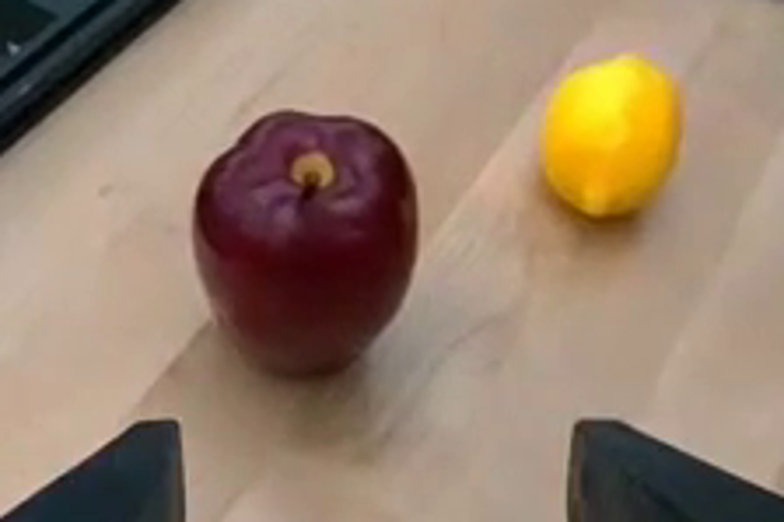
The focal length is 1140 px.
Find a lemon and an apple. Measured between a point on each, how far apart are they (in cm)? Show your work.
Lemon: at (610, 110), depth ~ 41.0 cm
Apple: at (309, 225), depth ~ 32.6 cm
Gap in the image plane ~ 12.1 cm
Depth gap = 41.0 - 32.6 = 8.4 cm
Distance = sqrt(gap in the image plane**2 + depth gap**2) = sqrt(12.1**2 + 8.4**2) = 14.7 cm
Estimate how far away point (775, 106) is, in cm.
47.9
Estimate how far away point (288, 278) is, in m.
0.330
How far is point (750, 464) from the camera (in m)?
0.368
